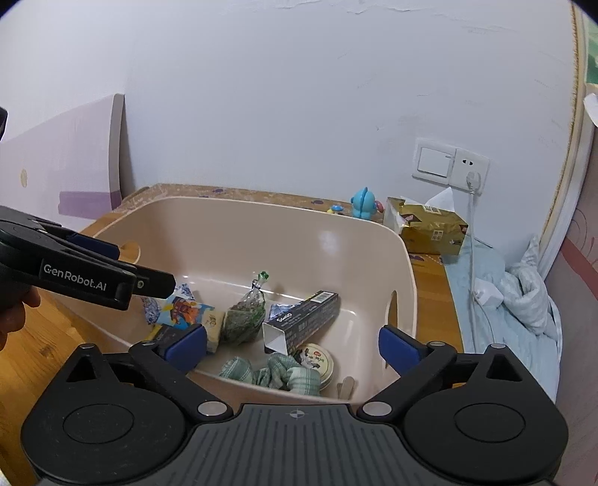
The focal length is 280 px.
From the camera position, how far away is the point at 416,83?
443 millimetres

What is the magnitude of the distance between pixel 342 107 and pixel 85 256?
0.557 m

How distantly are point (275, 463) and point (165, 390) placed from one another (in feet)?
0.122

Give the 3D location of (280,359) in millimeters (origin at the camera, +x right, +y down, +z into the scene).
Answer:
(-14, 80, 223)

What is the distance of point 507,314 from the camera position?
417 millimetres

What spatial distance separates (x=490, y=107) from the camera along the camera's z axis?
414 millimetres

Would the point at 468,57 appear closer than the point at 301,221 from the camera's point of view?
No

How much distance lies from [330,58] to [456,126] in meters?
0.297

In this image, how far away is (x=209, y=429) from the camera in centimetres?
4.9

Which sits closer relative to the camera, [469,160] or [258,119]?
[469,160]

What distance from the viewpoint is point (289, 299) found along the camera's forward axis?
13.39 inches

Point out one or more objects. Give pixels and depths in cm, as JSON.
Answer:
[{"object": "round tin", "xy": [317, 360], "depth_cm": 25.0}]

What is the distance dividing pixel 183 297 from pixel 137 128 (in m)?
0.645

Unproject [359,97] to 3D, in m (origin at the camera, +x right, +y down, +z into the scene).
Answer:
(0.130, -0.343, 0.494)

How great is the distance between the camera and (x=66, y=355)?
0.239m

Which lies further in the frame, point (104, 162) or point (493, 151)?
point (104, 162)

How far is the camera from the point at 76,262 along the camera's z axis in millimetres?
99

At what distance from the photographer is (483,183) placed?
0.506 metres
